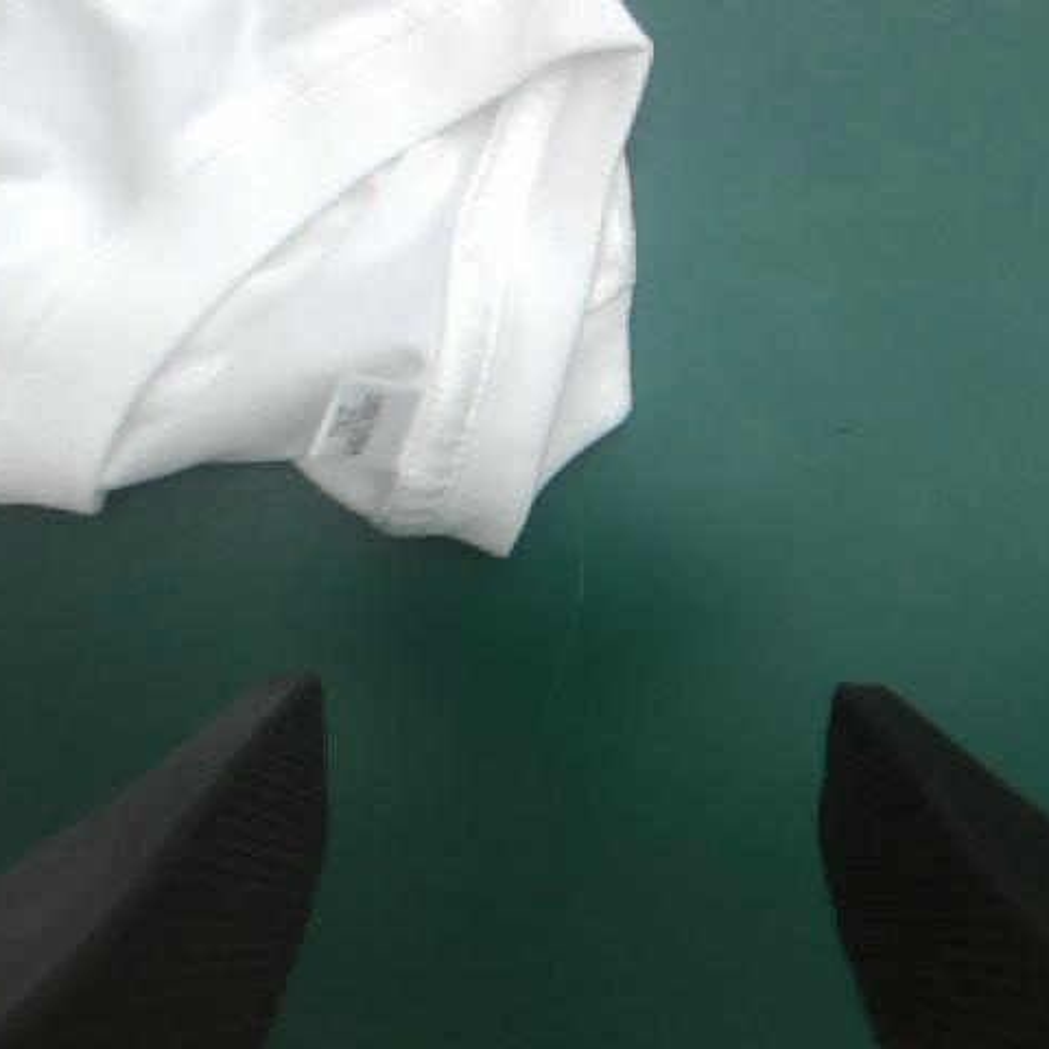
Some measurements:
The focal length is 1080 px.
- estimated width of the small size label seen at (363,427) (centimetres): 1.4
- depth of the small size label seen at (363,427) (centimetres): 17.7
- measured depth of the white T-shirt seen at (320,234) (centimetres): 20.5
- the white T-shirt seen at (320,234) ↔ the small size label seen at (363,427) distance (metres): 0.049
